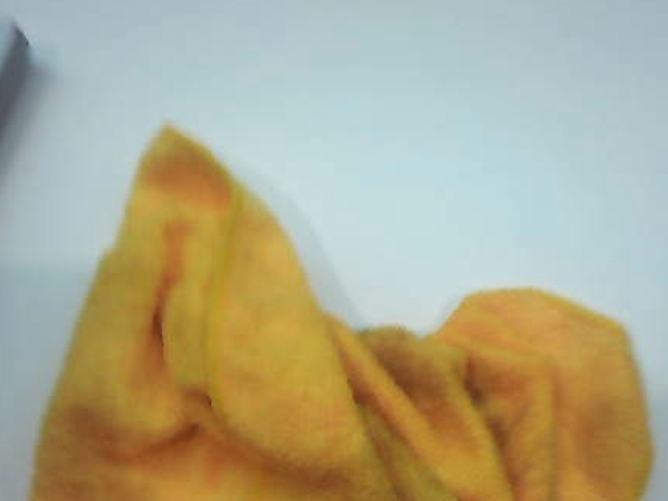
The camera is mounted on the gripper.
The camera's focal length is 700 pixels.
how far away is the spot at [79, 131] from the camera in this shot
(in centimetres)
About 28.2 cm
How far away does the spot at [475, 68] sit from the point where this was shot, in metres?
About 0.282 m
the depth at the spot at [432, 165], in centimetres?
About 26.6 cm
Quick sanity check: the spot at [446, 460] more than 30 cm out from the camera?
No
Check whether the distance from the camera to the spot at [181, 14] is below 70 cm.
Yes
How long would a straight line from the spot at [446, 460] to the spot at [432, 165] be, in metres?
About 0.114 m
